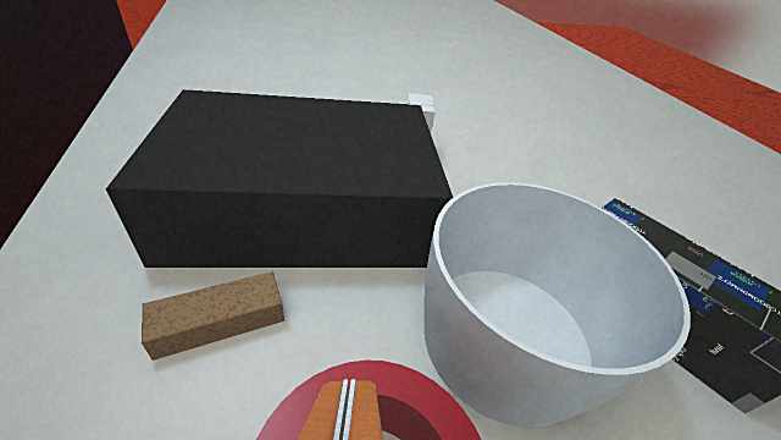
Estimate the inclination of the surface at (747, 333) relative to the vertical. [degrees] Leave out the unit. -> 0
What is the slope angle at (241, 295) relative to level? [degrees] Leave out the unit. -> 0
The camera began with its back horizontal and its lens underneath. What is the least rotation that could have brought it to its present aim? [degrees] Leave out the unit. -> 49
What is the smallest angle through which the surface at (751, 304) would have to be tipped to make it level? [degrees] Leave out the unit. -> 0
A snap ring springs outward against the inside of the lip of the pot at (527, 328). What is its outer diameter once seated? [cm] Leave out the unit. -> 14.0
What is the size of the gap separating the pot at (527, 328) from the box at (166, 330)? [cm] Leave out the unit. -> 9.9
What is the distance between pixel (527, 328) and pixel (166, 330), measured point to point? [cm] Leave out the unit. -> 25.1
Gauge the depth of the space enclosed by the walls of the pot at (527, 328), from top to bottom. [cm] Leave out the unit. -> 8.6
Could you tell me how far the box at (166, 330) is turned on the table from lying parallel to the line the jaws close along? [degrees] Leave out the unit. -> 23
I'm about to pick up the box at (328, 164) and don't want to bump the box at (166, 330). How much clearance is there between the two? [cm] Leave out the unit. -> 2.2
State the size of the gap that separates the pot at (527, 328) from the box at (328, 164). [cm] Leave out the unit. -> 1.1
